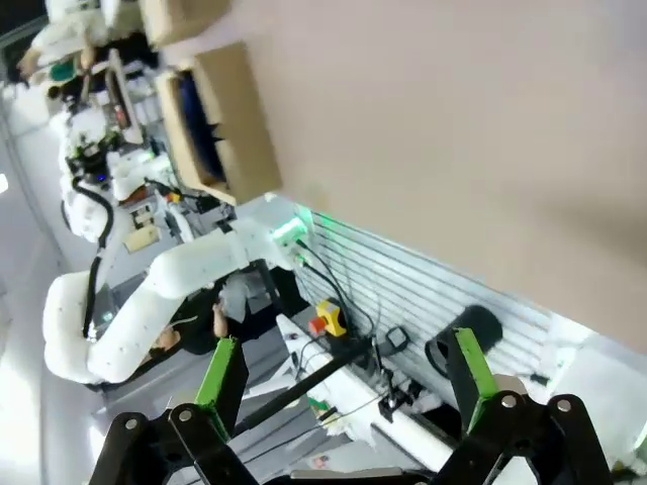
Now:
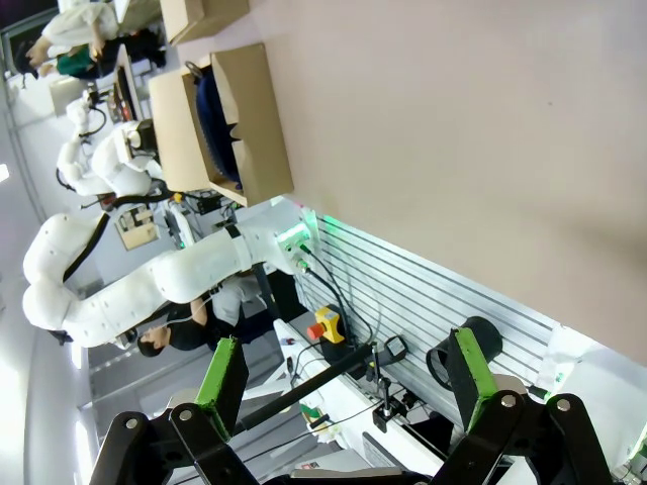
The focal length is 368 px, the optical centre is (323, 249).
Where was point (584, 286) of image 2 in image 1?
[577, 275]
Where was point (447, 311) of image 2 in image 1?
[445, 300]
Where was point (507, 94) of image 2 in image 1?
[486, 79]
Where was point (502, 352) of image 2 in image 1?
[503, 338]
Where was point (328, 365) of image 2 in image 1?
[330, 358]
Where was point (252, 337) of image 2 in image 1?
[260, 332]
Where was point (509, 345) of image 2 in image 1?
[509, 332]
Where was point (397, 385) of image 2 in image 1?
[402, 375]
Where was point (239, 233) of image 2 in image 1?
[231, 231]
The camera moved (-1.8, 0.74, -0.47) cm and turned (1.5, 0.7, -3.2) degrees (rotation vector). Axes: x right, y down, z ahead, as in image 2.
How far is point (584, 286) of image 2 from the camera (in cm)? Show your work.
Same point in image 1: (577, 275)
Lens distortion: too large to triangulate
Depth ≈ 24.0 cm
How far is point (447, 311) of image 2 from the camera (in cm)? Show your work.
Same point in image 1: (445, 300)
Lens distortion: small
Without the rotation = (445, 300) rotated by (-1.5, -0.7, 3.2) degrees = (437, 316)
Parallax in x = 437 − 447 = -10 px
Pixels from centre = 437 − 323 = 114 px
Depth = (focal length × move right − pixels from centre × move ahead) / parallax = (368 × (-1.8) − 114 × (-0.47)) / (-10) = (-662.4 − (-53.58)) / (-10) = -608.82 / (-10) = 60.9 cm
